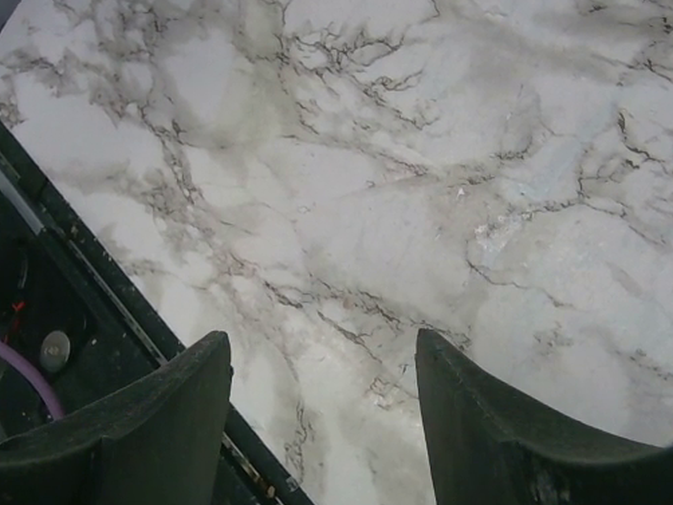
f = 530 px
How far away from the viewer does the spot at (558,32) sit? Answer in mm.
270 millimeters
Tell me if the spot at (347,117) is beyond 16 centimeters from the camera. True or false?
true
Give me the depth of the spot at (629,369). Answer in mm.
221 millimeters
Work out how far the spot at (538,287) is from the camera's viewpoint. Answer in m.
0.246 meters
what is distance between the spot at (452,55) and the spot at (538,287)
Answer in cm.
13.8 centimeters
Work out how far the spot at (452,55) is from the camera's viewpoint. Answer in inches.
11.6 inches
